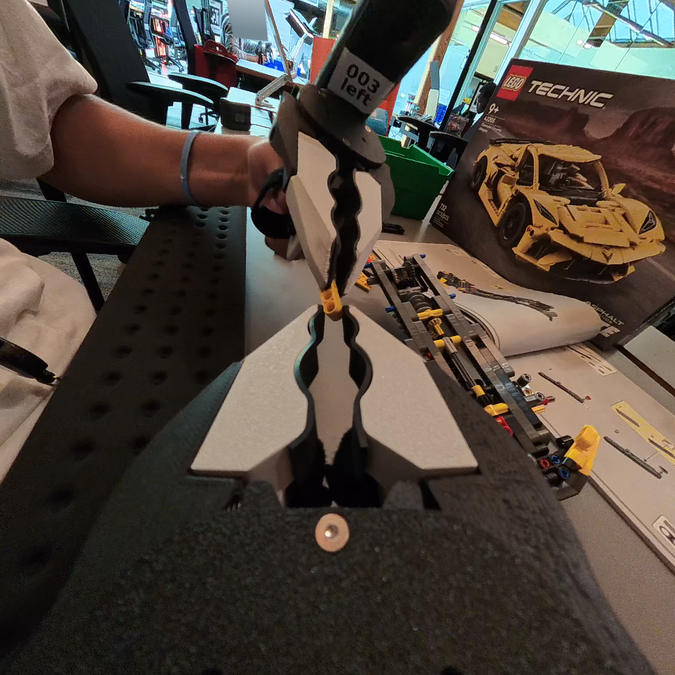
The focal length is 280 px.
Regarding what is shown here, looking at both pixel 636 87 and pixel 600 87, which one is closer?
pixel 636 87

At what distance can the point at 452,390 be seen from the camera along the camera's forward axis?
0.277 ft

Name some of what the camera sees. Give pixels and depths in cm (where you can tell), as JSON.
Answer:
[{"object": "instruction sheets", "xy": [599, 420]}, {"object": "long dark-grey chassis", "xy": [471, 365], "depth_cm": 23.5}, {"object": "table", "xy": [277, 284], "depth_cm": 30.9}]

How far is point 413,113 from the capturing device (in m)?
3.292

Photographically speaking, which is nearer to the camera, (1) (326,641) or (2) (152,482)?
(1) (326,641)

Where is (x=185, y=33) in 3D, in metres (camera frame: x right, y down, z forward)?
(-1.205, -2.405, 2.244)

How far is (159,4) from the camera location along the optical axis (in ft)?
13.196

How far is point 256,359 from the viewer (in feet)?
0.317

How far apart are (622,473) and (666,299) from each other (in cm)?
23.2

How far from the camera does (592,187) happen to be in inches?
14.52

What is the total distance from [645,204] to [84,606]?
20.86 inches

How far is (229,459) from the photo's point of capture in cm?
6.6

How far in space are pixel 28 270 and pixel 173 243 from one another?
10.8 centimetres

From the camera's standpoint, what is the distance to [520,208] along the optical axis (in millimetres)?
445

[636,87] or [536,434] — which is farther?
[636,87]

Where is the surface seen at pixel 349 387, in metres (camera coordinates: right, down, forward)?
(0.010, 0.041, 0.231)

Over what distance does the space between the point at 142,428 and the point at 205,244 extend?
20.4 centimetres

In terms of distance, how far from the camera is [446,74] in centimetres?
452.1
